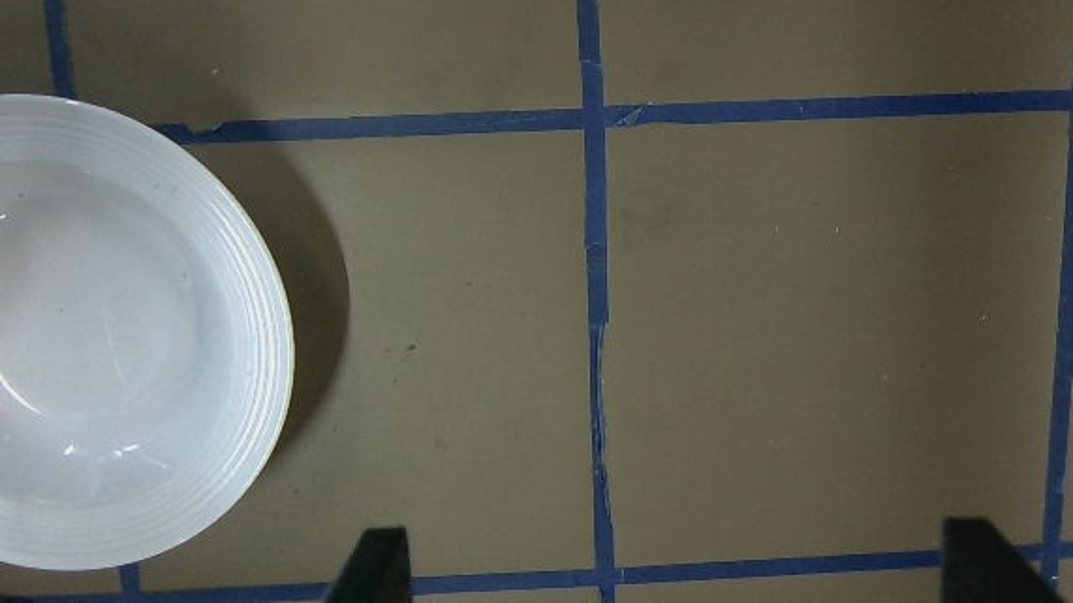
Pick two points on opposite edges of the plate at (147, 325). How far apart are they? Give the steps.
True span ≈ 20.5 cm
Edge pixels: (146, 126), (146, 556)
Span in pixels = 556 - 126 = 430 px
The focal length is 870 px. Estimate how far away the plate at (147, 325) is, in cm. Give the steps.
Depth = focal length × true span / span in pixels = 870 × 20.5 / 430 = 41.5 cm
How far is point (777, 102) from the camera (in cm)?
41.8
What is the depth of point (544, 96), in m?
0.41
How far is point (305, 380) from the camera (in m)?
0.43
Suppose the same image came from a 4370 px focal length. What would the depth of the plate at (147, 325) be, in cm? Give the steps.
Depth = focal length × true span / span in pixels = 4370 × 20.5 / 430 = 208.3 cm
